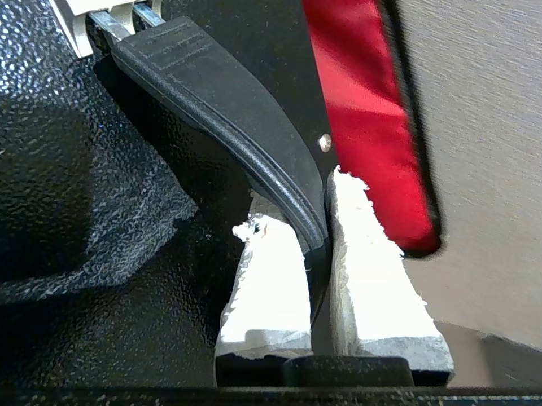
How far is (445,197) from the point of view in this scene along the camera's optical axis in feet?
0.895

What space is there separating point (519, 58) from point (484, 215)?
117 millimetres

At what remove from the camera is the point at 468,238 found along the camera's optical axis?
0.285 metres

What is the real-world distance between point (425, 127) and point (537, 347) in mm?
238

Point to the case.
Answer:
[30, 168]

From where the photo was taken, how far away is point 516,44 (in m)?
0.186

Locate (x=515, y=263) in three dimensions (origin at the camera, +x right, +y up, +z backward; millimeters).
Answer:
(189, -47, -275)

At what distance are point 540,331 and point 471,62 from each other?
246mm

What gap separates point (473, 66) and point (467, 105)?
0.025 metres

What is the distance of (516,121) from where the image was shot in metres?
0.210

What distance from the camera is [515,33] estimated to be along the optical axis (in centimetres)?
18.4

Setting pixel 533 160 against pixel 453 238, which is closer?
pixel 533 160

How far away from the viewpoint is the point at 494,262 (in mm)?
285

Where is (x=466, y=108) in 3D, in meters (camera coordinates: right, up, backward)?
(0.121, 0.059, -0.222)

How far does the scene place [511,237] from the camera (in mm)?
262

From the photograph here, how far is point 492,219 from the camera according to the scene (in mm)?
262

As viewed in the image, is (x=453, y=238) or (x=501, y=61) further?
(x=453, y=238)
